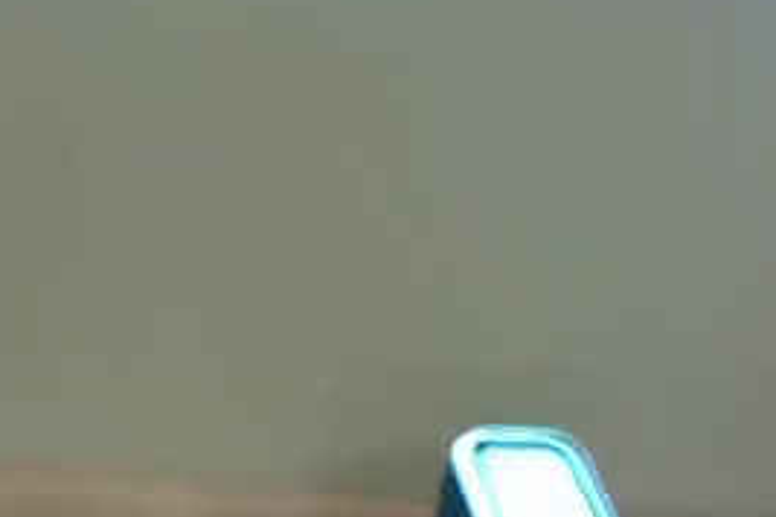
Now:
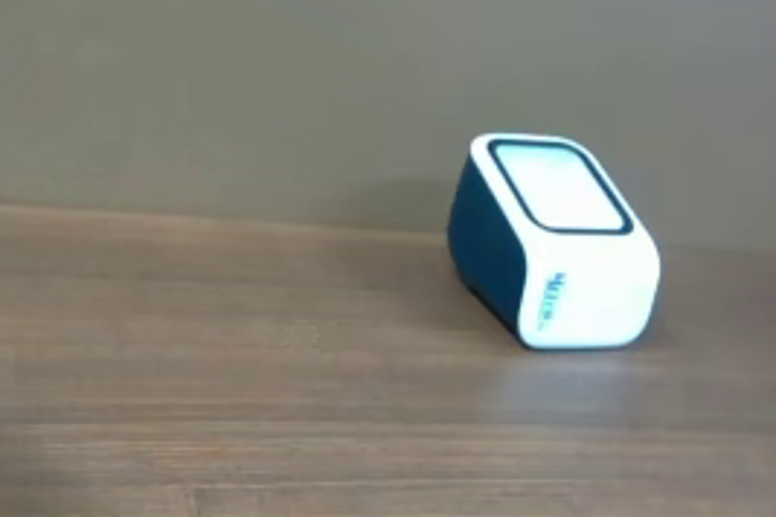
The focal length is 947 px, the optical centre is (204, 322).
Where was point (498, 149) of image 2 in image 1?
[481, 453]
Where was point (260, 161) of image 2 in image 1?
[250, 438]
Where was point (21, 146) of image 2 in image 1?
[18, 424]
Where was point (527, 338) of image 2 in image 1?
out of view
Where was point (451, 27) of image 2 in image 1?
[439, 322]
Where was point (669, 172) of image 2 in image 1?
[664, 448]
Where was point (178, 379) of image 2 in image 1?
out of view
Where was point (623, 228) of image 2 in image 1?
out of view
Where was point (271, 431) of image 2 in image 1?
out of view
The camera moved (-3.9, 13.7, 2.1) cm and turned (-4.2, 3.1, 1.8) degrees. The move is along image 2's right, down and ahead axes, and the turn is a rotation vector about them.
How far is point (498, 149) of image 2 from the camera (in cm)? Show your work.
In image 1: (481, 453)
Lens distortion: small
Without the rotation = (481, 453) rotated by (4.2, -3.1, -1.8) degrees = (427, 374)
Shift in y = 374 - 149 = 225 px
Pixels from centre = 374 - 322 = 52 px
Depth = (focal length * move down - pixels from centre * move ahead) / shift = (947 * 13.7 - 52 * 2.1) / 225 = (12973.9 - 109.2) / 225 = 12864.7 / 225 = 57.2 cm
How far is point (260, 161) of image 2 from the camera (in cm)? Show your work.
In image 1: (250, 438)
Lens distortion: small
Without the rotation = (250, 438) rotated by (4.2, -3.1, -1.8) degrees = (201, 367)
Shift in y = 367 - 161 = 206 px
Pixels from centre = 367 - 322 = 45 px
Depth = (focal length * move down - pixels from centre * move ahead) / shift = (947 * 13.7 - 45 * 2.1) / 206 = (12973.9 - 94.5) / 206 = 12879.4 / 206 = 62.5 cm
